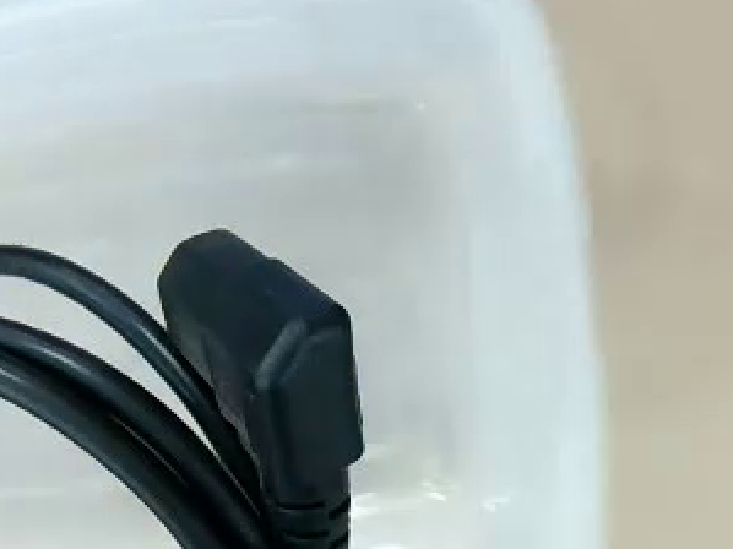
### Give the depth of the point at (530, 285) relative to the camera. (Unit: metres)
Roughly 0.254 m.

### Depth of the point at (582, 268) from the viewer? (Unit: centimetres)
The camera is 23.9 cm from the point at (582, 268).

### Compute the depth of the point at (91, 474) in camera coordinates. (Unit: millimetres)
Somewhere near 341 mm.

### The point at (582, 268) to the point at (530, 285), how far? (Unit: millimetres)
Somewhere around 20 mm.

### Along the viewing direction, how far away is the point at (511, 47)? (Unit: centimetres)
24.4 cm, roughly.

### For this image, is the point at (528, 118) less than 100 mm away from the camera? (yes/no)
No.

